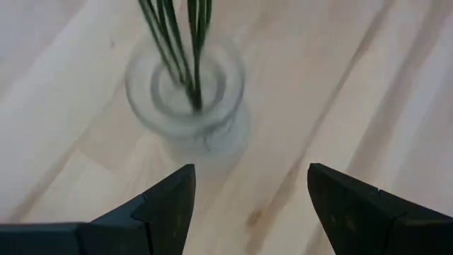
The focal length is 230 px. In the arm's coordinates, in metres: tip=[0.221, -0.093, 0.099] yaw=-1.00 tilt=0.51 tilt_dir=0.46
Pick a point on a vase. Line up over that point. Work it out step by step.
Vase: at (203, 132)
Where the gripper would land: (232, 167)
Offset right in the picture ~ -0.027 m
Offset up in the picture ~ 0.029 m
Picture right, in the arm's axes = (cos(yaw), sin(yaw)) = (cos(-1.00), sin(-1.00)) = (0.540, -0.841)
Picture up, in the arm's axes = (-sin(yaw), cos(yaw)) = (0.841, 0.540)
Move = offset right * picture right + offset up * picture up = -0.027 * (0.540, -0.841) + 0.029 * (0.841, 0.540) = (0.010, 0.038) m
Goal = tip + move = (0.221, -0.093) + (0.010, 0.038) = (0.231, -0.055) m
Length of the move = sqrt(0.010**2 + 0.038**2) = 0.039 m
Lined up already (within 0.02 m)? 0.039 >= 0.02, so no
